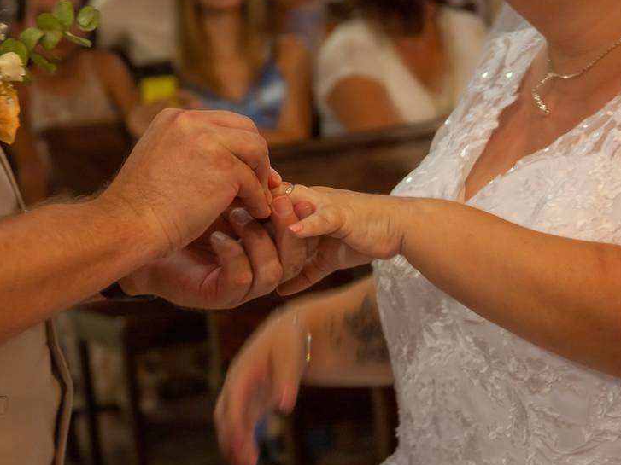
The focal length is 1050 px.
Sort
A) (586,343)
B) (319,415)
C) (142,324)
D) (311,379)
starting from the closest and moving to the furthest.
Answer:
(586,343) < (311,379) < (319,415) < (142,324)

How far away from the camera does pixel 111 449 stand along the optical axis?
508cm

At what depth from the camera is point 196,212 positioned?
4.86 ft

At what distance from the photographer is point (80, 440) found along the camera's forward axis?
532cm

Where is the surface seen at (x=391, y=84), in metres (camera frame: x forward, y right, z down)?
(4.14, 0.32, -0.59)

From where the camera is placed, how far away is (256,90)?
4.50 meters

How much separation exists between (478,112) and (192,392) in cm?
335

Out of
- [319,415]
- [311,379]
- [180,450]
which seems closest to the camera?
[311,379]

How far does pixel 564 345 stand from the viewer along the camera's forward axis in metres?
1.49

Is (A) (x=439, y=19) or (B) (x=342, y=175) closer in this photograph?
(B) (x=342, y=175)

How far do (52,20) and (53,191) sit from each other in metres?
2.81

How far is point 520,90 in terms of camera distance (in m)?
2.03

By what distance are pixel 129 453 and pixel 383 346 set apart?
320 cm

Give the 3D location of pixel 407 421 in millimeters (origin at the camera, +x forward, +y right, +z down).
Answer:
(1925, 177, 345)

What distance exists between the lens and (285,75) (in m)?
4.47

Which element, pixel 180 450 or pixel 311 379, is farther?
pixel 180 450

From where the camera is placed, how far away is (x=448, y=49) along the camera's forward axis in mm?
4321

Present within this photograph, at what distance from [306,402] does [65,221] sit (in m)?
1.89

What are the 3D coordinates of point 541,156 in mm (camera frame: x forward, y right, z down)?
(1771, 389, -128)

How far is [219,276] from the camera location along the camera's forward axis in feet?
5.83

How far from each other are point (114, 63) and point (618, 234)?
3613mm

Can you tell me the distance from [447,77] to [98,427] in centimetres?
212

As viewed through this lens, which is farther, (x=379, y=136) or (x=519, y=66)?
(x=379, y=136)
